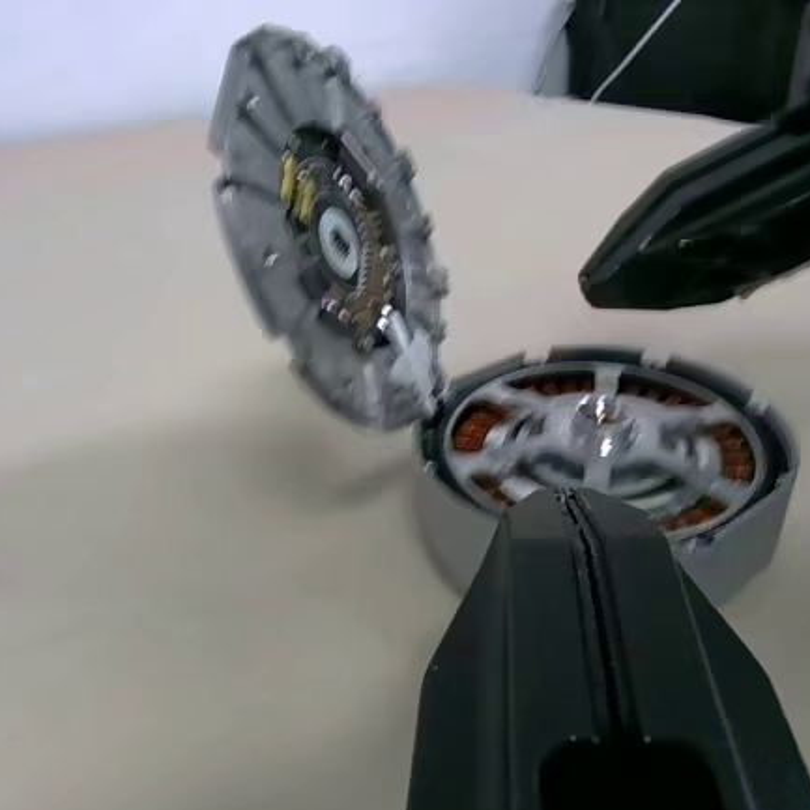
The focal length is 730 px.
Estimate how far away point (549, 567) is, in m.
0.07
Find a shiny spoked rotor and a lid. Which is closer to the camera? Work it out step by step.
Shiny spoked rotor: at (640, 434), depth: about 19.3 cm
Lid: at (324, 223), depth: about 17.1 cm
Comparison: 17.1 < 19.3
Closer to the camera: lid
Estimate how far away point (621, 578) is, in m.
0.07
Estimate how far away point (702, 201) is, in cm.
15.4
